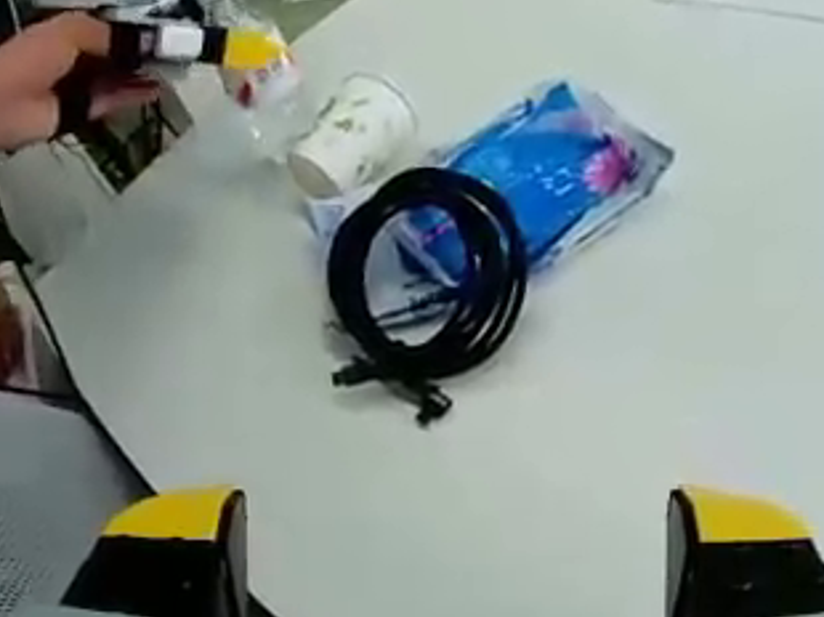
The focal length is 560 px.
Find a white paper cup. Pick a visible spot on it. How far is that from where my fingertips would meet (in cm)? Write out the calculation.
Where the fingertips would meet: pixel (487, 473), depth ~ 12.8 cm
White paper cup: pixel (365, 126), depth ~ 38.1 cm
Ahead = object depth - fingertip depth = 38.1 - 12.8 = 25.3 cm
Right of the fingertips ~ -6.3 cm
Down from the fingertips ~ -13.7 cm
Total distance = sqrt(ahead**2 + right**2 + down**2) = sqrt(25.3**2 + (-6.3)**2 + (-13.7)**2) = 29.5 cm
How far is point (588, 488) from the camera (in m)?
0.21
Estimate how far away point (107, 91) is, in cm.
33.4
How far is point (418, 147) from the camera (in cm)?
42.8
